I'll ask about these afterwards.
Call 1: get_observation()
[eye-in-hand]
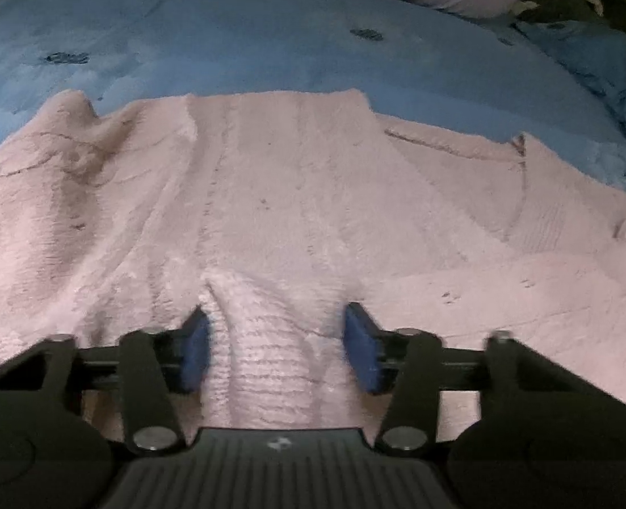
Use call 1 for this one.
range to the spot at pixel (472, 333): 19 cm
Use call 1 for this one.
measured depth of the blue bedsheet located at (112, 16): 35 cm
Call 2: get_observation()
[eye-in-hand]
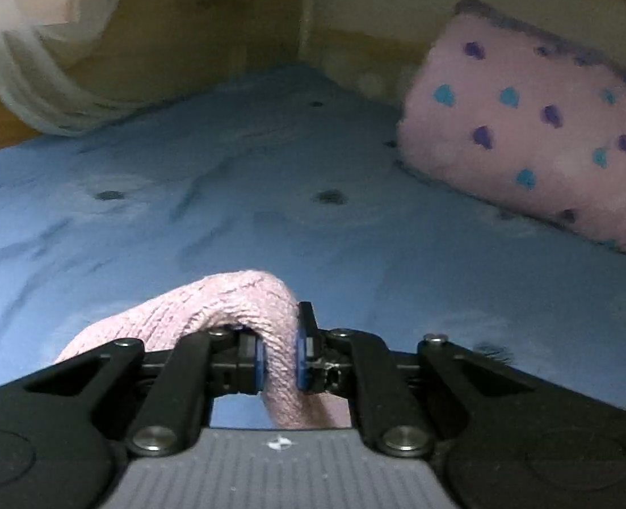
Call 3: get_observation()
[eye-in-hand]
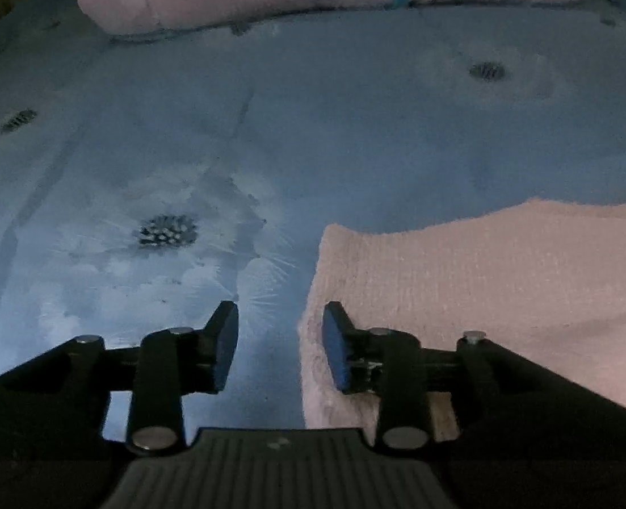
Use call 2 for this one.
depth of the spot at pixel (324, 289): 52 cm
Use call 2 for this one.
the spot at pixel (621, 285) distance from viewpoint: 63 cm
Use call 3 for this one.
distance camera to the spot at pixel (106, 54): 56 cm
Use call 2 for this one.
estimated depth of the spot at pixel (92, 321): 40 cm
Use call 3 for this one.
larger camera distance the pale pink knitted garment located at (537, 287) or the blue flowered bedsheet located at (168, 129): the blue flowered bedsheet
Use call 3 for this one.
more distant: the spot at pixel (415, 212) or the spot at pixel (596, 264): the spot at pixel (415, 212)
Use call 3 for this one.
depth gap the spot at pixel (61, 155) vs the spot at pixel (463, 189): 10 cm
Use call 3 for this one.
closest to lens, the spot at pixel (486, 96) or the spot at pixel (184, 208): the spot at pixel (184, 208)
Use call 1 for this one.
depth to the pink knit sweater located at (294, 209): 22 cm
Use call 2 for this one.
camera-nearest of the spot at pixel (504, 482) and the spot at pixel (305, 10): the spot at pixel (504, 482)
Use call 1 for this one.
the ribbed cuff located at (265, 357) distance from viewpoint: 13 cm
